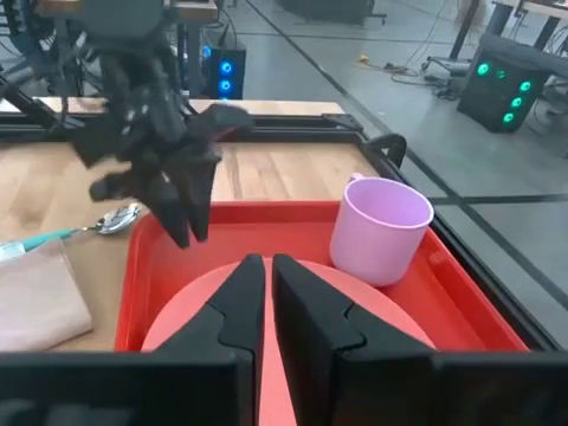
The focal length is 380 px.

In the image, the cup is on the right.
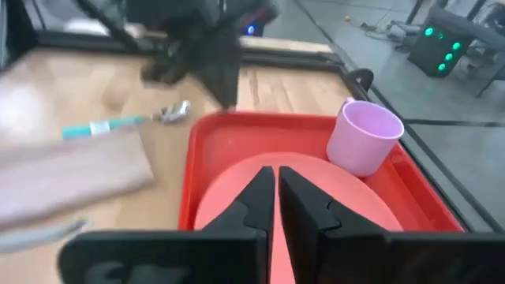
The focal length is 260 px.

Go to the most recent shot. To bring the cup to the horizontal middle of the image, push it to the left.
